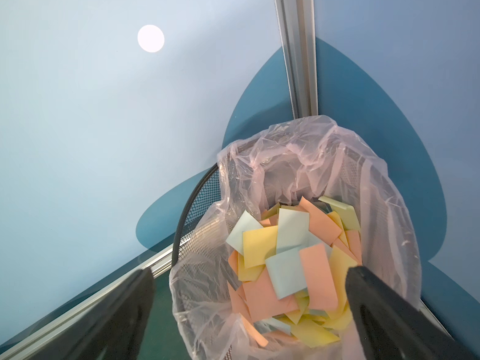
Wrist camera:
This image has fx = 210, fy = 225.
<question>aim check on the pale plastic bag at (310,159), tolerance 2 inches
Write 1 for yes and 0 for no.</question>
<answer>0</answer>
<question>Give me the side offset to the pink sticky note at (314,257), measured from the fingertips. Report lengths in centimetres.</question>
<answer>right by 9.6</answer>
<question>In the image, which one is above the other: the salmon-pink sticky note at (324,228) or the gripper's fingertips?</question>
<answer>the salmon-pink sticky note at (324,228)</answer>
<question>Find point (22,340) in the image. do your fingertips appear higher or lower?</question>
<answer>higher</answer>
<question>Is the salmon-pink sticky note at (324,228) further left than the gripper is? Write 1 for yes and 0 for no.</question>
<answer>0</answer>
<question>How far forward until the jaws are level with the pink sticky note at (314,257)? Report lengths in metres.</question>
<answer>0.145</answer>
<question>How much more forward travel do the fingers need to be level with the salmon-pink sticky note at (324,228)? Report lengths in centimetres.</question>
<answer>18.6</answer>
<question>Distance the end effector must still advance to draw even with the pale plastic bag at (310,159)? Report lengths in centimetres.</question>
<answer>16.2</answer>
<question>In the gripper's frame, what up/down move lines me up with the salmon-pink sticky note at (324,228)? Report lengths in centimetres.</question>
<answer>down by 13.2</answer>
